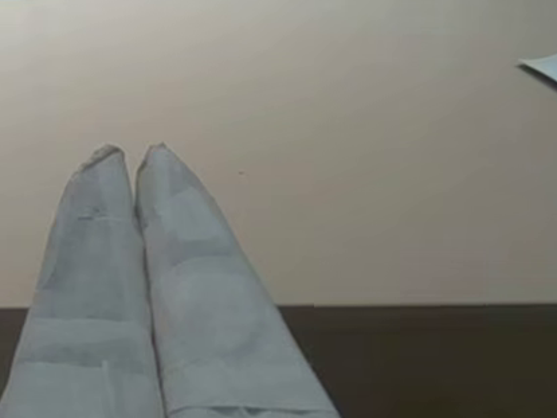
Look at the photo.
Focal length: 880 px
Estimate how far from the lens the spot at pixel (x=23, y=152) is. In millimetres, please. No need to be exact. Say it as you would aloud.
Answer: four hundred twenty-nine millimetres
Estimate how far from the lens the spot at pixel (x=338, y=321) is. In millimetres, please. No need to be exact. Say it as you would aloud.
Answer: three hundred eighty-five millimetres
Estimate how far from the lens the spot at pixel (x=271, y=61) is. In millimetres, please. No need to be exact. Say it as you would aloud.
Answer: five hundred thirty-two millimetres
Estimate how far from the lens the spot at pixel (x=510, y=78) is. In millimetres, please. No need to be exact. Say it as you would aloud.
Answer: five hundred forty-seven millimetres
